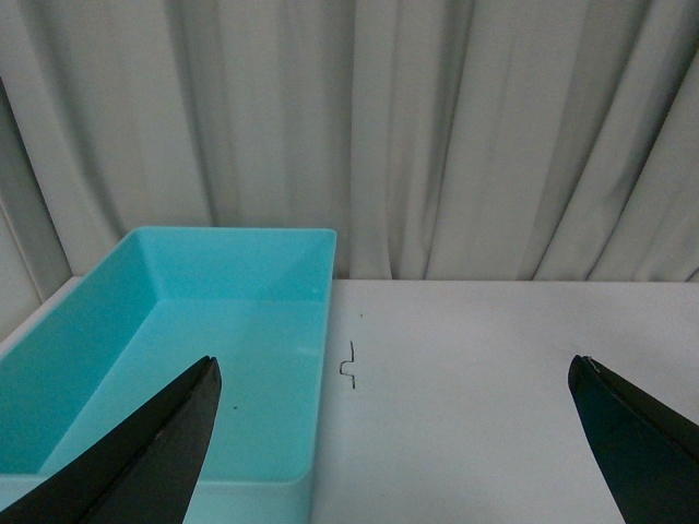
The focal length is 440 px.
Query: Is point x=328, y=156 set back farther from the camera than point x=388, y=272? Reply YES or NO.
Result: NO
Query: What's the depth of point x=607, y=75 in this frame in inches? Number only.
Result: 18.4
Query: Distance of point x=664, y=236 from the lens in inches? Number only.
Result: 22.0
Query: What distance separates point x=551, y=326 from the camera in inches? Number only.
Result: 20.9
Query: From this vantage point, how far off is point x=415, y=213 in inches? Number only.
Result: 21.7
